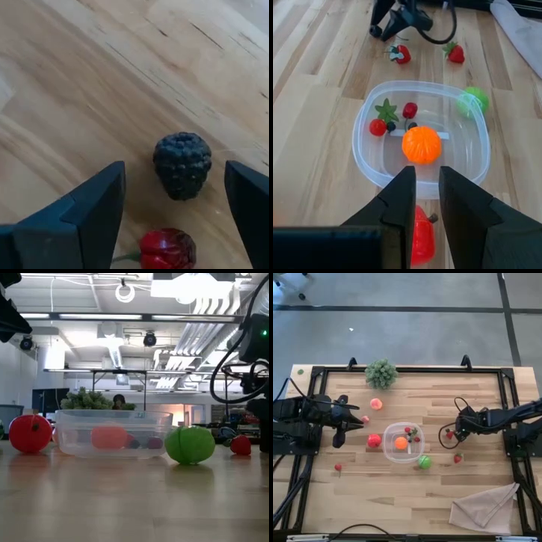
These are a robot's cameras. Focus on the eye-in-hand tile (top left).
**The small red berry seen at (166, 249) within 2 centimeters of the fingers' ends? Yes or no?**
no

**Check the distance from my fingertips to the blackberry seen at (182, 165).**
~0.013 meters

